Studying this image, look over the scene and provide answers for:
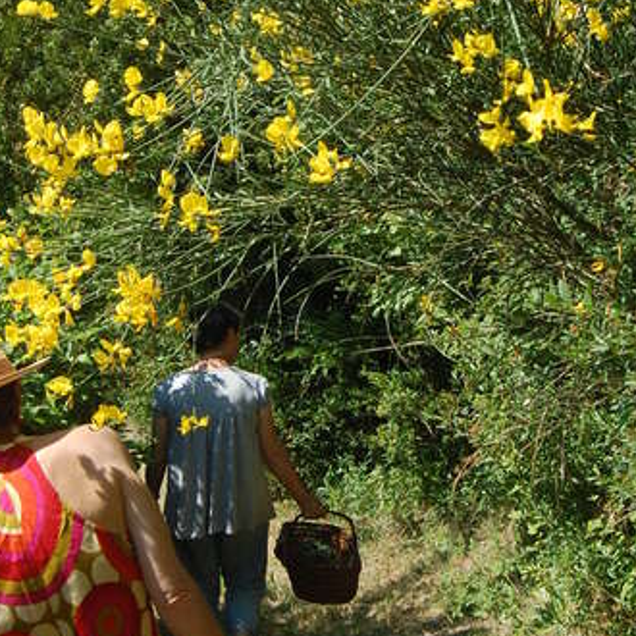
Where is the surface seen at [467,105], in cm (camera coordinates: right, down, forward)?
(33, -46, 289)

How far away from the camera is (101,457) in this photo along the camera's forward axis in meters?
2.44

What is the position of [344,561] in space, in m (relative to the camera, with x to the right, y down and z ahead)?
(0.09, 0.84, 4.74)

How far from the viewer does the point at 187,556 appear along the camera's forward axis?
4673 mm

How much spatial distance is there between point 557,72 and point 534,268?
20.2 inches

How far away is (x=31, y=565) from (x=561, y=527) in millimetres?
2628

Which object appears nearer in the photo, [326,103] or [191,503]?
[326,103]

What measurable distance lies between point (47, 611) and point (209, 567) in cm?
231

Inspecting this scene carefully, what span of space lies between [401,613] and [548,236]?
138 inches

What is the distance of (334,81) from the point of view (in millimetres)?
2978

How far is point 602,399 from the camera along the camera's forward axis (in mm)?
3229

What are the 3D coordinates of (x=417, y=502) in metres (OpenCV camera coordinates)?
(0.53, 0.98, 7.28)

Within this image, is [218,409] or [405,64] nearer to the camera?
[405,64]

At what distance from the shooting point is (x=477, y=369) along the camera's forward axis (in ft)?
13.8

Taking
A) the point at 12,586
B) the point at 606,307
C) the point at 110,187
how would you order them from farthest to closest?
the point at 110,187, the point at 606,307, the point at 12,586

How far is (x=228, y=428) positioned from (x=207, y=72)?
1.58 m

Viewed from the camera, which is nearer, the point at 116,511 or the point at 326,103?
the point at 116,511

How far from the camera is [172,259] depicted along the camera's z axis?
11.3 ft

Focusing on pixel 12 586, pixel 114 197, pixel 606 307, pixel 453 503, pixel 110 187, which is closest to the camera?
pixel 12 586

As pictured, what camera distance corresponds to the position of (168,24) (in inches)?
146

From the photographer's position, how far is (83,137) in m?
2.97

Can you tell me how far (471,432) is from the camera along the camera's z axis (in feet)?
16.4

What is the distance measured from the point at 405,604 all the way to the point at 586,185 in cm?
376
